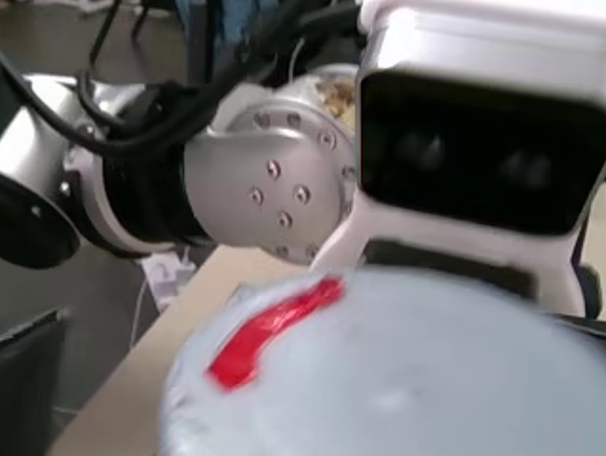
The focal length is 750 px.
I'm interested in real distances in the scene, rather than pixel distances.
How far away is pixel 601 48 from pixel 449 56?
21 millimetres

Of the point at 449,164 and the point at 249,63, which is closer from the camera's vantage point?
the point at 449,164

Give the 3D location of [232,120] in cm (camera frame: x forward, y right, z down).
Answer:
(27.3, -2.6, -3.9)

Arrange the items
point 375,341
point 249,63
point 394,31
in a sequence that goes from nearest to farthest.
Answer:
1. point 375,341
2. point 394,31
3. point 249,63

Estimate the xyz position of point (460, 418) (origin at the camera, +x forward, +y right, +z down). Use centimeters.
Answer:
(7.1, 1.5, 1.8)

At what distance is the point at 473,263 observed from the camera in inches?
5.90

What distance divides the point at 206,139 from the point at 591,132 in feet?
0.593

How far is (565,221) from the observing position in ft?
0.433

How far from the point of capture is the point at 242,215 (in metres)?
0.281

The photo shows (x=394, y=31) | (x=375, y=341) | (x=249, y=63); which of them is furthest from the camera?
(x=249, y=63)

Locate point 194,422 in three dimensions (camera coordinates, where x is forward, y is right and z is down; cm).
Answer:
(6.8, -1.0, 1.8)

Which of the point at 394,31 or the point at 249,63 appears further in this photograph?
the point at 249,63

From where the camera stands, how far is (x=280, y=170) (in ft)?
0.873

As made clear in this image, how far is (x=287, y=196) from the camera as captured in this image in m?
0.270

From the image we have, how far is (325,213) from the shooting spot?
0.880ft

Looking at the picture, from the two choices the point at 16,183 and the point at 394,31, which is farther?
the point at 16,183

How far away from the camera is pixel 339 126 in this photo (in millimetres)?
249

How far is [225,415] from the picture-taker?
2.69 inches

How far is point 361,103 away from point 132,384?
0.302 meters

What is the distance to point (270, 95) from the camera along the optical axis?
0.265 m

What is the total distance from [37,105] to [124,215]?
55mm

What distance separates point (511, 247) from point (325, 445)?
3.39 inches

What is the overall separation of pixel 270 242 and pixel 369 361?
0.211 m
